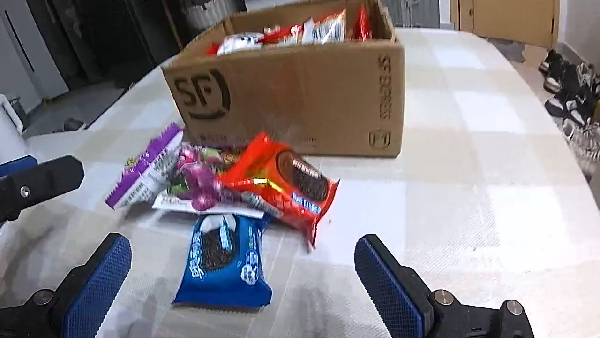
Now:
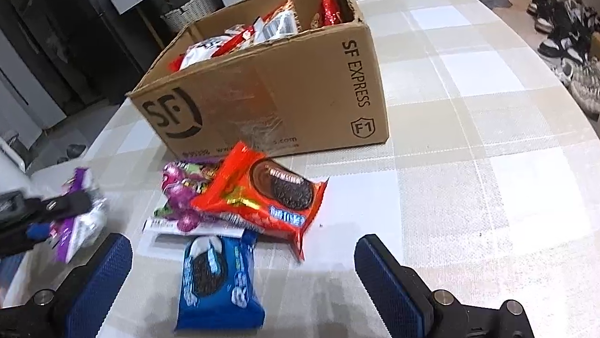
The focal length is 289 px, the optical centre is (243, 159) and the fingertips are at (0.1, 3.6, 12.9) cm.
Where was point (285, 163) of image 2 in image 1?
[304, 158]
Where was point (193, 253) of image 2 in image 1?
[204, 228]
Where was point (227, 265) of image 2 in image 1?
[239, 243]
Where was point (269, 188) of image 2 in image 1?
[291, 176]
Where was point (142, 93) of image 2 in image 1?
[178, 68]
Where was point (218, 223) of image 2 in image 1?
[235, 204]
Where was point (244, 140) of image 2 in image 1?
[267, 131]
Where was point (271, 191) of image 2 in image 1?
[292, 179]
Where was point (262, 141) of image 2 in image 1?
[283, 136]
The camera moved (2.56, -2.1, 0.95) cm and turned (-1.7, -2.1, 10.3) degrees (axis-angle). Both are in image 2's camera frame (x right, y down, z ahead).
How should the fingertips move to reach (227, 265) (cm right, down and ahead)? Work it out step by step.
Match in image 1: (239, 243)
Lens distortion: small
Corrected for the turn = (239, 243) rotated by (1.7, 2.1, -10.3) degrees = (264, 232)
Parallax in x = 264 - 227 = 37 px
Pixels from centre = 264 - 243 = 21 px
Depth = (focal length * move right - pixels from centre * move ahead) / parallax = (289 * 2.56 - 21 * 0.95) / 37 = (739.84 - 19.95) / 37 = 719.89 / 37 = 19.5 cm
Right of the camera ≈ -1.1 cm
Down from the camera ≈ 7.5 cm
Offset = (right, down, depth) - fingertips = (-1.1, 7.5, 19.5) - (0.1, 3.6, 12.9) = (-1.2, 3.9, 6.6) cm
Between the fingers? no
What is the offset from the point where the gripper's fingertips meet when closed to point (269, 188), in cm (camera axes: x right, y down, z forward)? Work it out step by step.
Match in image 1: (291, 176)
Lens distortion: small
Corrected for the turn = (291, 176) rotated by (1.7, 2.1, -10.3) degrees = (303, 158)
Parallax in x = 303 - 269 = 34 px
Pixels from centre = 303 - 243 = 60 px
Depth = (focal length * move right - pixels from centre * move ahead) / parallax = (289 * 2.56 - 60 * 0.95) / 34 = (739.84 - 57) / 34 = 682.84 / 34 = 20.1 cm
Right of the camera = (x - centre x) * depth / focal length = (269 - 243) * 20.1 / 289 = 1.8 cm
Down from the camera = (y - centre y) * depth / focal length = (188 - 159) * 20.1 / 289 = 2.0 cm
Offset = (right, down, depth) - fingertips = (1.8, 2.0, 20.1) - (0.1, 3.6, 12.9) = (1.7, -1.6, 7.2) cm
Between the fingers? no
